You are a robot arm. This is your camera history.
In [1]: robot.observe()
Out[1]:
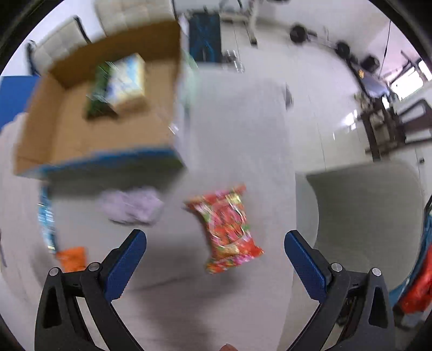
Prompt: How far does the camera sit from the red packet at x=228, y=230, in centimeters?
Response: 23.7

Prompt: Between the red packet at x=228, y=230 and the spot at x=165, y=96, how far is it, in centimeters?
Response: 25.7

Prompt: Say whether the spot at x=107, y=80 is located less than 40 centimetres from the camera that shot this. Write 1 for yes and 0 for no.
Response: 1

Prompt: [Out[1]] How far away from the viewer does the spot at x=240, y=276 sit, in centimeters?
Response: 24.3

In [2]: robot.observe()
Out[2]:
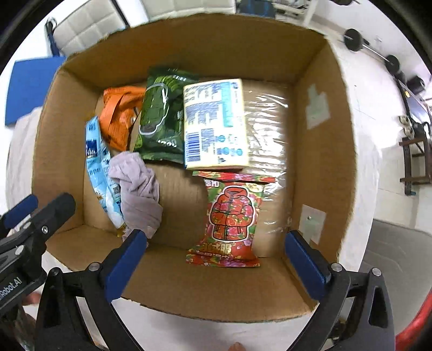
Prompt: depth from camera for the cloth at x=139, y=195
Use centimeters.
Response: 16.9

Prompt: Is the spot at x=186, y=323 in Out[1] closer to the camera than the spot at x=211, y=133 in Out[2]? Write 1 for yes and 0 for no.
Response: 0

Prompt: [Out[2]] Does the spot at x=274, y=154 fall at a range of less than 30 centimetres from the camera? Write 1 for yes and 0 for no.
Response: 1

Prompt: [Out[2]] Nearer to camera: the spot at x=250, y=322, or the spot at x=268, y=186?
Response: spot at x=250, y=322

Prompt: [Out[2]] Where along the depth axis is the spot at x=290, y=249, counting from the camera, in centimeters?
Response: 9.8

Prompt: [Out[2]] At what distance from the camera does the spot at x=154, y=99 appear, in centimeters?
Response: 16.1

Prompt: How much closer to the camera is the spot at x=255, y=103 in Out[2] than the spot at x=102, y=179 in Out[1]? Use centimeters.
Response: 5.8

